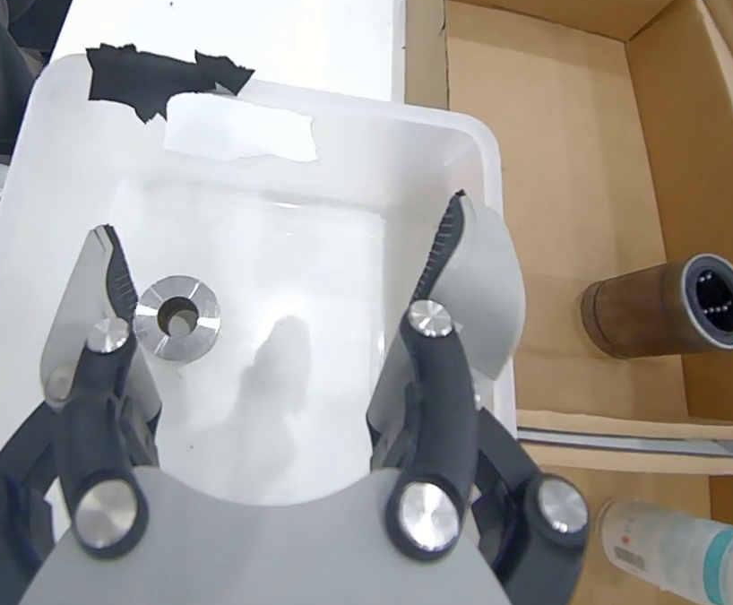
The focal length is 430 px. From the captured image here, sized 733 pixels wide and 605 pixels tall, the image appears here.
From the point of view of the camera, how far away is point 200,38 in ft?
0.85

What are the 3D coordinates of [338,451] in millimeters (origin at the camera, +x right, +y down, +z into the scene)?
(-18, 81, 253)

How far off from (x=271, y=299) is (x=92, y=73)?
5.92 inches

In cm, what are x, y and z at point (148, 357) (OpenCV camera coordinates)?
(-11.9, 3.2, 22.5)

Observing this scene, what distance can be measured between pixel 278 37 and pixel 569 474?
343mm

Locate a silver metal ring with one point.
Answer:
(175,329)

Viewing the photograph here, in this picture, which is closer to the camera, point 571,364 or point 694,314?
point 694,314

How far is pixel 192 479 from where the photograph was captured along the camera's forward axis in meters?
0.23

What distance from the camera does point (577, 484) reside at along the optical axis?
11.50 inches

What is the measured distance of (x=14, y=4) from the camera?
1.366 ft

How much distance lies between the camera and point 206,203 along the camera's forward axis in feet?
0.80

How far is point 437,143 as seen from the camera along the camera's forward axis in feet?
0.67

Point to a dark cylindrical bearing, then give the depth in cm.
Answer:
(668, 306), 25.3 cm

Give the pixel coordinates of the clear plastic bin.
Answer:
[355,116]

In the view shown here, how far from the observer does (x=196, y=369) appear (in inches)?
9.19

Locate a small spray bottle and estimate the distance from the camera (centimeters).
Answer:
[715,566], 22.5 centimeters

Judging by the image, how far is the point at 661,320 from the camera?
25.9 centimetres

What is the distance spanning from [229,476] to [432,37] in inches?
11.19

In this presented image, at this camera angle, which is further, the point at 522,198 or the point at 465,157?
the point at 522,198

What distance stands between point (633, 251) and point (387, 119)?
23.8cm
